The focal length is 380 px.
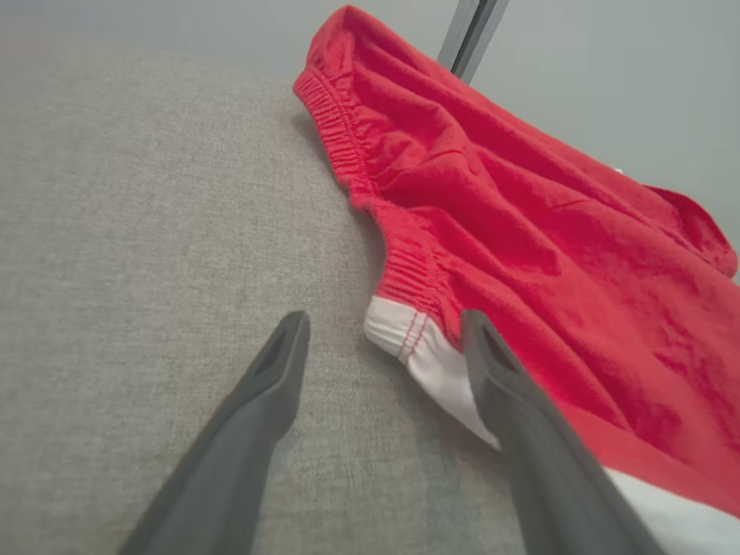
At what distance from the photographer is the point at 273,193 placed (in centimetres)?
15.9

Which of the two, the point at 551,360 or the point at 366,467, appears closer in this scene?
the point at 366,467

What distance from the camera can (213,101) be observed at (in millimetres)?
199

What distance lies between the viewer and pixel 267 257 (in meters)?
0.135

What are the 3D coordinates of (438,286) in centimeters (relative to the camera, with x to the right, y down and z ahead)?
(2.5, 0.3, 13.5)

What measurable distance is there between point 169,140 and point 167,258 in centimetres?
6.9

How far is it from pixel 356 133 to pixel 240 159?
0.059 meters

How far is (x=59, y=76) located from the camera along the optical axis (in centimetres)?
17.5

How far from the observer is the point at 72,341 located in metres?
0.097

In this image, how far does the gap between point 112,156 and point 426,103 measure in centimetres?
13.8

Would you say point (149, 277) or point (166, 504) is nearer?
point (166, 504)

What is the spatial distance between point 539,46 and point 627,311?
1.847ft

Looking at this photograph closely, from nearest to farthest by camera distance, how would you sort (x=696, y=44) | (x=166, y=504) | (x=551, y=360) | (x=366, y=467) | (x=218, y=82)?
(x=166, y=504) < (x=366, y=467) < (x=551, y=360) < (x=218, y=82) < (x=696, y=44)

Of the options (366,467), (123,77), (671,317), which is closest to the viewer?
(366,467)

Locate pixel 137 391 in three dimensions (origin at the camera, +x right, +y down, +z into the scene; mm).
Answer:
(-58, 28, 94)

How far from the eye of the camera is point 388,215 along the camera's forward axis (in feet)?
0.510

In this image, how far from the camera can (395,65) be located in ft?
0.665

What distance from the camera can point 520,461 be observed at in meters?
0.067

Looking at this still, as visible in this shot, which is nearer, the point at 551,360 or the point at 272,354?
the point at 272,354

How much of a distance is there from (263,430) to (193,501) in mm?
18

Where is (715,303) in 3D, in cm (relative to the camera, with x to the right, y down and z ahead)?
(15.6, 1.1, 15.8)

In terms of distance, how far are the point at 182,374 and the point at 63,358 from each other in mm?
28

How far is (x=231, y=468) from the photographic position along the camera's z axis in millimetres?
62
